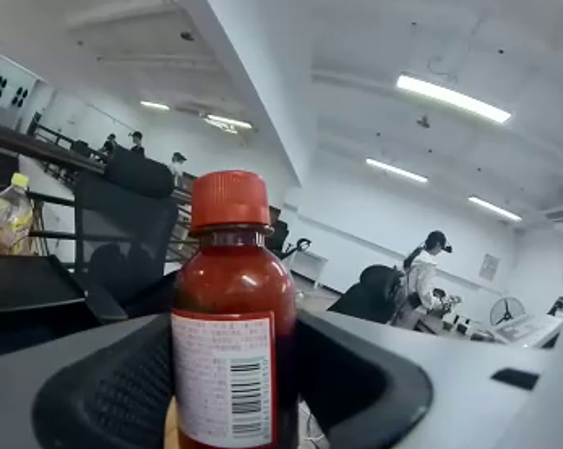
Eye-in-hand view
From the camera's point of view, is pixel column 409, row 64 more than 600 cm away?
No
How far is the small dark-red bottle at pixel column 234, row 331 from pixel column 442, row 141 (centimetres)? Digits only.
500
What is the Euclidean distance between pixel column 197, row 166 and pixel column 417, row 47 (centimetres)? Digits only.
503
